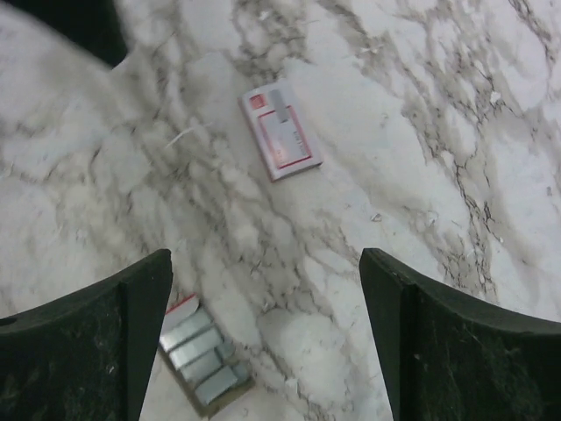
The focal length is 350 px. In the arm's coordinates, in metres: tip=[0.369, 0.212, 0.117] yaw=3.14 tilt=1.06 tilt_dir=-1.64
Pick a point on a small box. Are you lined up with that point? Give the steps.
Small box: at (287, 140)
Spot straight below the gripper: (253, 262)
Offset right in the image: about 0.023 m
Offset up in the image: about 0.086 m
Image right, in the arm's axes = (cos(yaw), sin(yaw)) = (cos(3.14), sin(3.14)) = (-1.000, 0.002)
Image up, in the arm's axes = (-sin(yaw), cos(yaw)) = (-0.002, -1.000)
Move = offset right * image right + offset up * image up = 0.023 * (-1.000, 0.002) + 0.086 * (-0.002, -1.000) = (-0.023, -0.086) m
Goal = tip + move = (0.369, 0.212) + (-0.023, -0.086) = (0.346, 0.126) m
Length of the move = sqrt((-0.023)^2 + (-0.086)^2) = 0.089 m
Lined up (within 0.02 m)? 0.089 >= 0.02, so no
